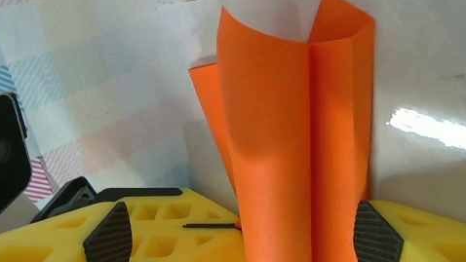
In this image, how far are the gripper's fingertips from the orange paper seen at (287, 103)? 3.3 cm
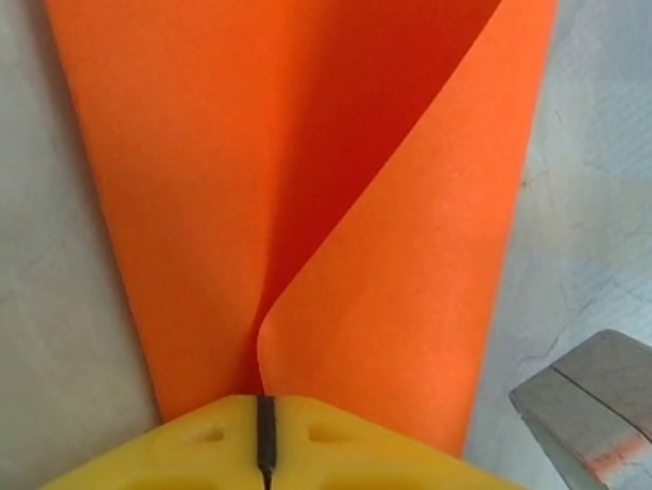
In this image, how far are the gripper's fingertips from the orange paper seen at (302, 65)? 4.9 cm
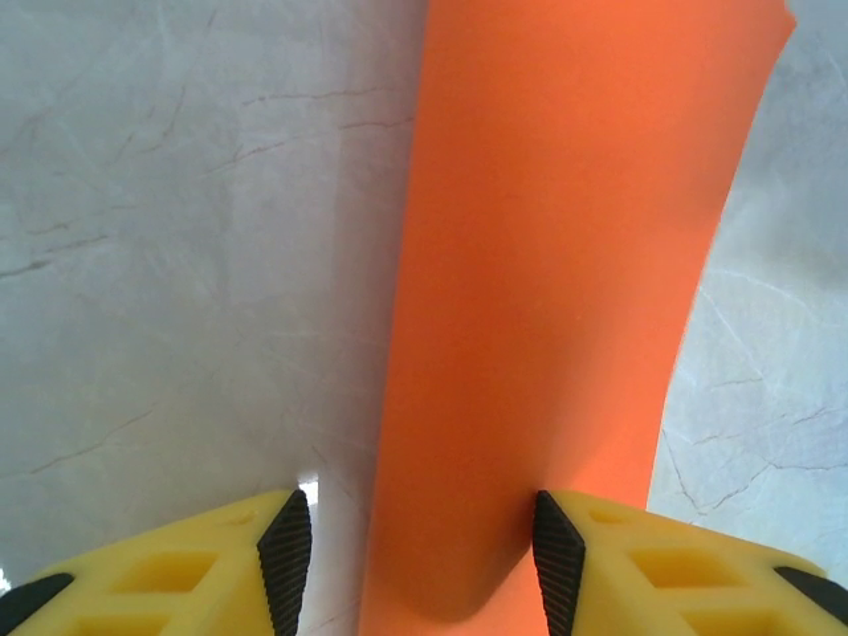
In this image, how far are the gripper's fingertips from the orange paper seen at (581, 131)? 7.5 cm
